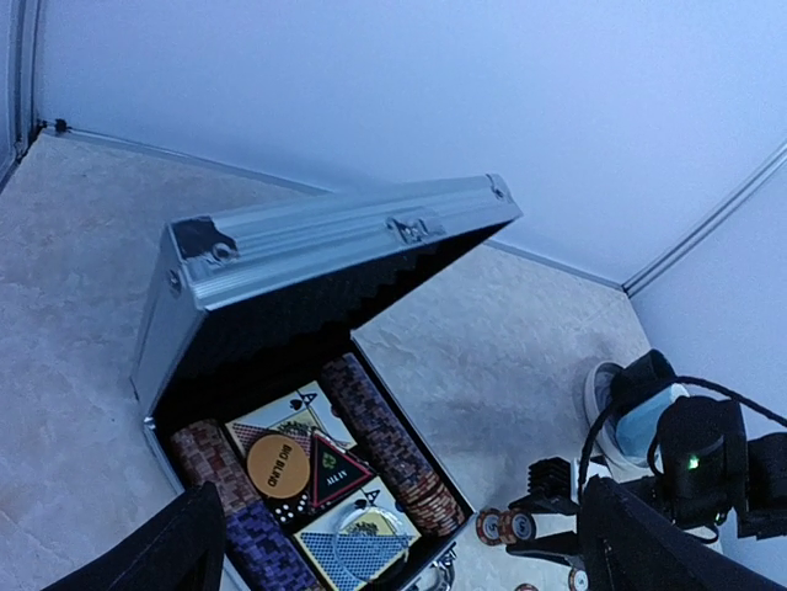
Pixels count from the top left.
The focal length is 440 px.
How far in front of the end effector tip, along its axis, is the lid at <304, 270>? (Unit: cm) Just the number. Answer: 7
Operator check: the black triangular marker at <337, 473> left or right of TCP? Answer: left
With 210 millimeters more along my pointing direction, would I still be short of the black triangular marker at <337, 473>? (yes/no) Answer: No
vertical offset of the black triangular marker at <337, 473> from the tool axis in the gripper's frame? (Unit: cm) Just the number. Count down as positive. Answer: 18
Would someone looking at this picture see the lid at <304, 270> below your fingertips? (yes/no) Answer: No
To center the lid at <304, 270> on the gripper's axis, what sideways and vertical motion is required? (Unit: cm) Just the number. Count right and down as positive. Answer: (-3, -3)
